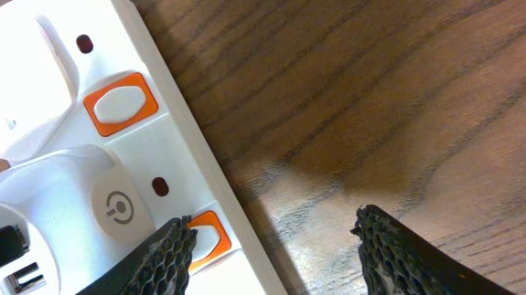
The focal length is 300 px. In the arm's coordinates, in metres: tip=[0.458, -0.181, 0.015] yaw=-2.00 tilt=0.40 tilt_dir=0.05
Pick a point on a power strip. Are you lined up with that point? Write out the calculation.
Power strip: at (155, 149)
Where the gripper would land: (272, 212)
Gap right in the picture ≈ -0.036 m
Gap up in the picture ≈ 0.028 m
Picture right, in the arm's axes = (cos(yaw), sin(yaw)) = (cos(-2.00), sin(-2.00)) = (-0.416, -0.909)
Picture up, in the arm's axes = (-sin(yaw), cos(yaw)) = (0.909, -0.416)
Move = gap right × picture right + gap up × picture up = -0.036 × (-0.416, -0.909) + 0.028 × (0.909, -0.416) = (0.040, 0.021) m
New position = tip + move = (0.458, -0.181) + (0.040, 0.021) = (0.498, -0.160) m
Distance to move = √(0.040² + 0.021²) = 0.045 m
Lined up (within 0.02 m)? 0.045 ≥ 0.02, so no
